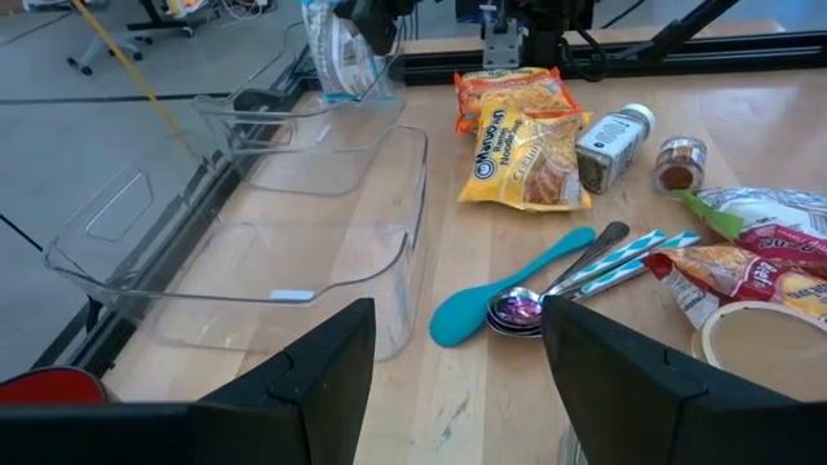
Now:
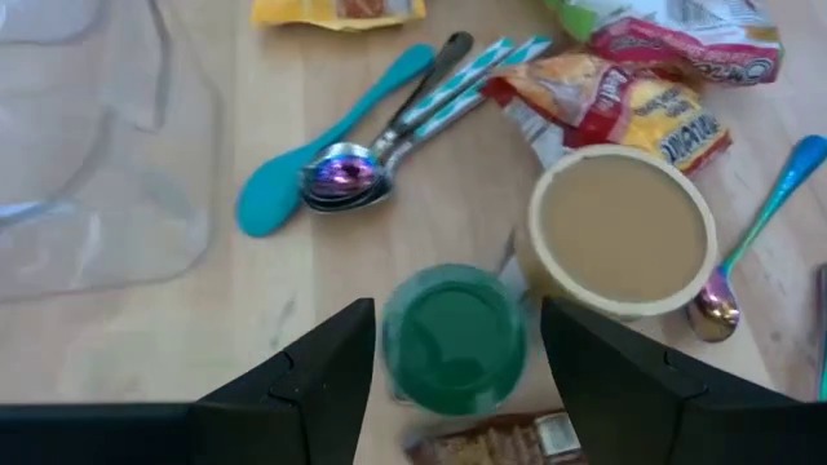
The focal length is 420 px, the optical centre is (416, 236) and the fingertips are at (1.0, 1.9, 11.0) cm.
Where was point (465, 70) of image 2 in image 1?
[624, 249]
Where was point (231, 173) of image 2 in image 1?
[430, 295]
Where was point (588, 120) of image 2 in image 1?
[742, 293]
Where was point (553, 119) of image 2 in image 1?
[709, 289]
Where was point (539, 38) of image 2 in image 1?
[688, 233]
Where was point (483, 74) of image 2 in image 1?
[642, 253]
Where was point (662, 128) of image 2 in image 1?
[816, 310]
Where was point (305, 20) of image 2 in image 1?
[498, 200]
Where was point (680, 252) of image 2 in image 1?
out of view
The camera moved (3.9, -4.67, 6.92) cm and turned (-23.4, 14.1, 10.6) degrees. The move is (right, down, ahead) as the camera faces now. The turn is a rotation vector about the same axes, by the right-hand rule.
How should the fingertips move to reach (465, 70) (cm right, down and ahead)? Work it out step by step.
Match in image 1: (624, 249)
Lens distortion: small
Corrected for the turn = (624, 249) rotated by (23.4, -14.1, -10.6) degrees = (502, 46)
Parallax in x = 502 - 465 = 37 px
Pixels from centre = 502 - 416 = 86 px
Depth = (focal length * move right - pixels from centre * move ahead) / parallax = (420 * 3.9 - 86 * 6.92) / 37 = (1638 - 595.12) / 37 = 1042.88 / 37 = 28.2 cm
Right of the camera = (x - centre x) * depth / focal length = (465 - 416) * 28.2 / 420 = 3.3 cm
Down from the camera = (y - centre y) * depth / focal length = (70 - 236) * 28.2 / 420 = -11.1 cm
Offset = (right, down, depth) - fingertips = (3.3, -11.1, 28.2) - (1.0, 1.9, 11.0) = (2.3, -13.0, 17.2) cm
Between the fingers? no
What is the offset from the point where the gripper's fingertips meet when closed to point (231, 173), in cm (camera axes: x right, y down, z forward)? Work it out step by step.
Match in image 1: (430, 295)
Lens distortion: small
Corrected for the turn = (430, 295) rotated by (23.4, -14.1, -10.6) degrees = (318, 126)
Parallax in x = 318 - 231 = 87 px
Pixels from centre = 318 - 416 = -98 px
Depth = (focal length * move right - pixels from centre * move ahead) / parallax = (420 * 3.9 - (-98) * 6.92) / 87 = (1638 - (-678.16)) / 87 = 2316.16 / 87 = 26.6 cm
Right of the camera = (x - centre x) * depth / focal length = (231 - 416) * 26.6 / 420 = -11.7 cm
Down from the camera = (y - centre y) * depth / focal length = (173 - 236) * 26.6 / 420 = -4.0 cm
Offset = (right, down, depth) - fingertips = (-11.7, -4.0, 26.6) - (1.0, 1.9, 11.0) = (-12.7, -5.9, 15.6) cm
Between the fingers? no
